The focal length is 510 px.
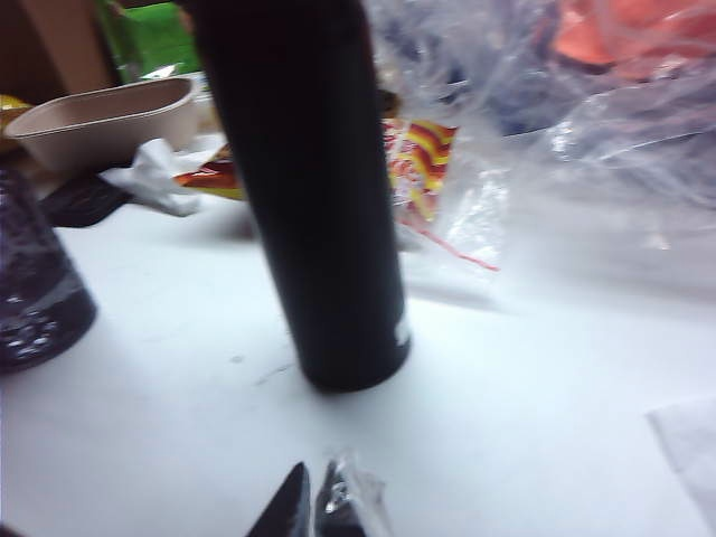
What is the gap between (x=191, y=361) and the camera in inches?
11.46

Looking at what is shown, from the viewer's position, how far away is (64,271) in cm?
30.5

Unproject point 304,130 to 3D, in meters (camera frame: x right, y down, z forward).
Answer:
(-0.020, -0.046, 0.170)

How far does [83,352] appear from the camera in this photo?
1.015 ft

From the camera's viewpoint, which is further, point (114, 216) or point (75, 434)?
point (114, 216)

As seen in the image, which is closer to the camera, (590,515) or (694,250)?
(590,515)

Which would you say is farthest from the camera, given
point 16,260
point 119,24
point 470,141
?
point 119,24

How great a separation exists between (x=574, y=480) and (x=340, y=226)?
0.14 meters

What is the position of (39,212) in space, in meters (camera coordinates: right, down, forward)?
(-0.187, -0.032, 0.295)

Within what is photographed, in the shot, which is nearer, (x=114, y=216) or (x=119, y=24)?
(x=114, y=216)

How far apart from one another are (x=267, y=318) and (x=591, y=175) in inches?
8.25

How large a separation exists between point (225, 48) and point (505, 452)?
19.2 centimetres

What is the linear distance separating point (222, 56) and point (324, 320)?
0.12 meters

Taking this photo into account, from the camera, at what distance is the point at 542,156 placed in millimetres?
312

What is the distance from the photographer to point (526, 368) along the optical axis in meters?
0.26

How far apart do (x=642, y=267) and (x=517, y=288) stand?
75 mm

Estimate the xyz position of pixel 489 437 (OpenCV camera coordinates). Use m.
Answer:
(0.056, 0.077, 0.229)

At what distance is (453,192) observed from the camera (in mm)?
386

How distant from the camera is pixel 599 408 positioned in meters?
0.23

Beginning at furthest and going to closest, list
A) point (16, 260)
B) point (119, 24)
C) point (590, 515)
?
point (119, 24)
point (16, 260)
point (590, 515)

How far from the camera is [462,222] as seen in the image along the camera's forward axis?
0.36 meters

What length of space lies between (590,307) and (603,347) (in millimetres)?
30

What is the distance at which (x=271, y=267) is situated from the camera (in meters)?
0.22
